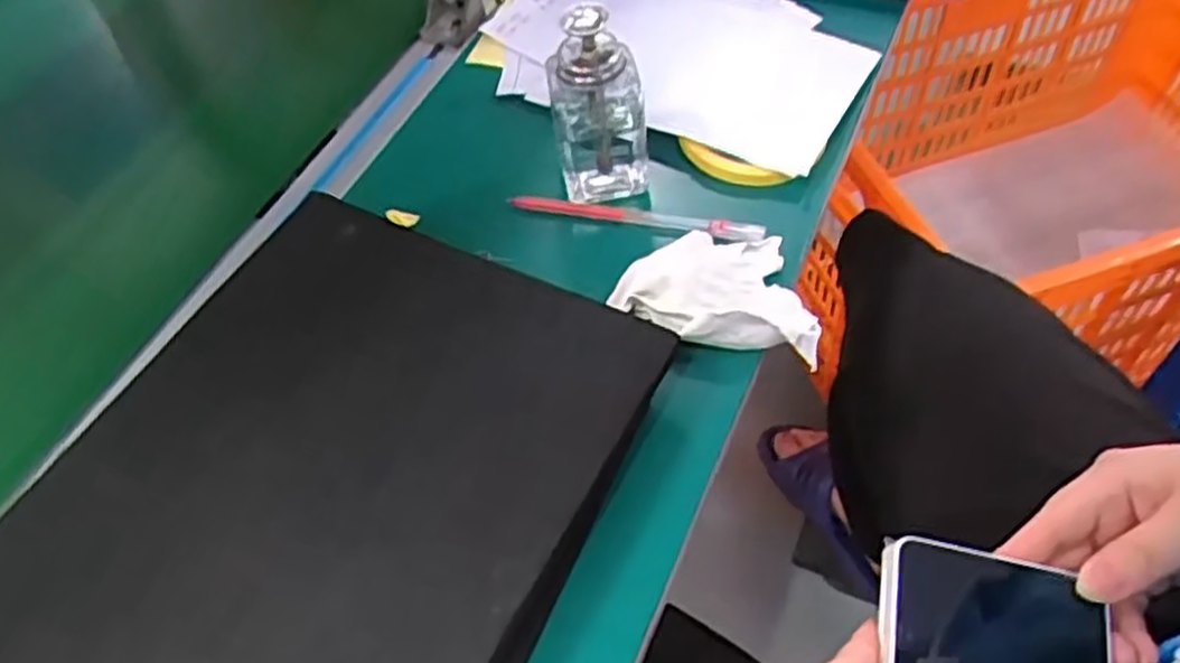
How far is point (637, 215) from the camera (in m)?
0.53
